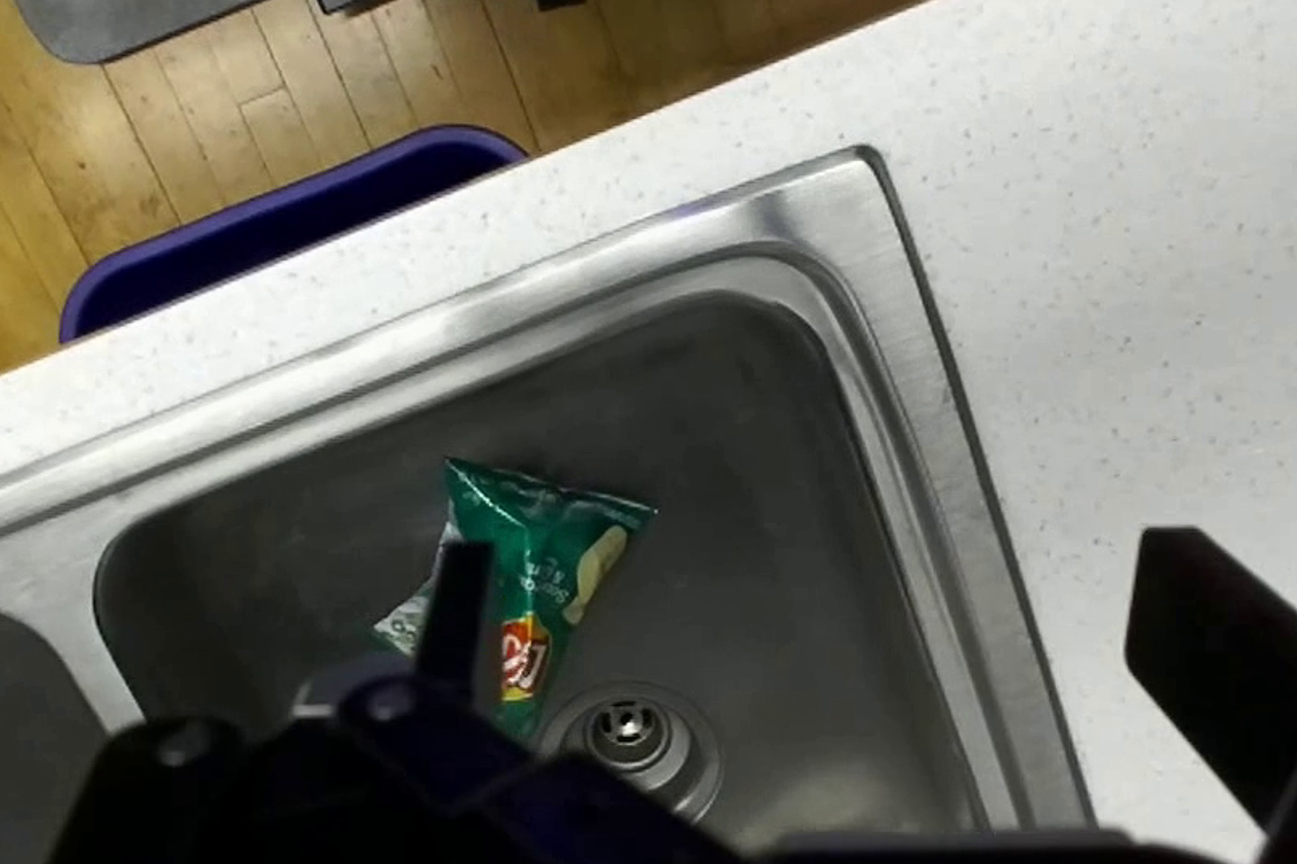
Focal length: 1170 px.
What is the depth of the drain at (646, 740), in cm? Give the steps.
Real size ≈ 10.7 cm
Edges: (567, 703), (720, 774)
Apparent size = √((720 - 567)² + (774 - 703)²) = 169 px
Depth = focal length × real size / apparent size = 1170 × 10.7 / 169 = 74.1 cm
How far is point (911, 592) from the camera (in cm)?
55.1
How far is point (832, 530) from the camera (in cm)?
67.1
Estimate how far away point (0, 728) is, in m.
0.696
